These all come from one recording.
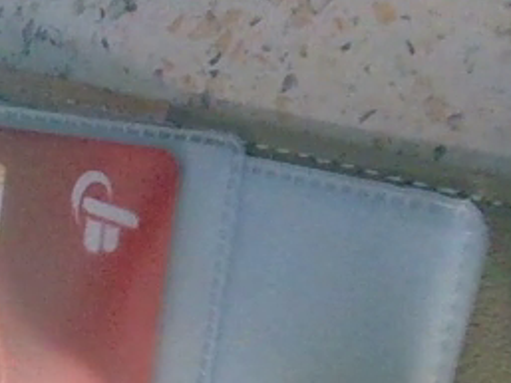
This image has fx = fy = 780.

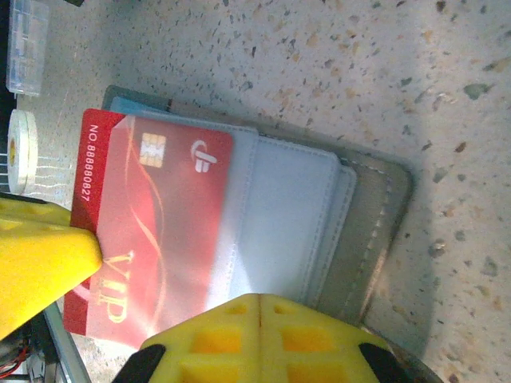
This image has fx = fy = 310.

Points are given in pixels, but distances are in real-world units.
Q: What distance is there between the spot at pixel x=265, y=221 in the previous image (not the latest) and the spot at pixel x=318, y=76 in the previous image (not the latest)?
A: Somewhere around 1.9 centimeters.
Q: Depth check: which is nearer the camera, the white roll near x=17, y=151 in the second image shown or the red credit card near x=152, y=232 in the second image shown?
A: It looks like the red credit card is nearer.
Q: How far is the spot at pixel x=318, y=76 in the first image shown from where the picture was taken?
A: Estimated at 9.7 centimeters.
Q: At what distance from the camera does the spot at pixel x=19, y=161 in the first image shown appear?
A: Roughly 10.4 centimeters from the viewpoint.
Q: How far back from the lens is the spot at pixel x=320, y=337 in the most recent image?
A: 7.1 centimeters, roughly.
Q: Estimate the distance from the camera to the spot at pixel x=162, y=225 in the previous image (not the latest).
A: It's about 10.0 centimeters away.
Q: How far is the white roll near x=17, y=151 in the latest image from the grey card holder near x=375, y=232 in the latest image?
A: Around 50.1 centimeters, point to point.
